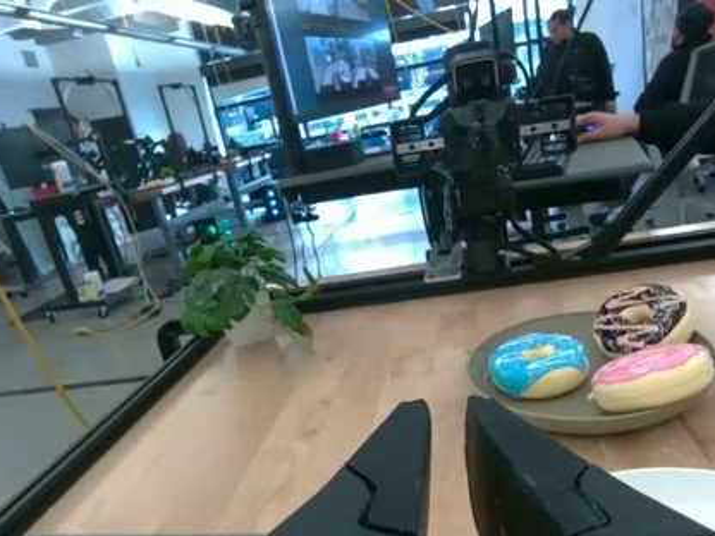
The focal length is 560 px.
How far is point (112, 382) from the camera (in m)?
2.50
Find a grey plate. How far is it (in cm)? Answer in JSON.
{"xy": [566, 414], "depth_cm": 41.7}
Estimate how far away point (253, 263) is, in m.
0.68
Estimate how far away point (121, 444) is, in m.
0.51
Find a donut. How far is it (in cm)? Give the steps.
Position in the image: (540, 363)
Opposite edges: (488, 366), (586, 366)
Size in the image = 586 − 488 = 98 px
Actual size ≈ 7.8 cm
Depth = focal length × actual size ÷ size in the image = 560 × 7.8 ÷ 98 = 44.6 cm
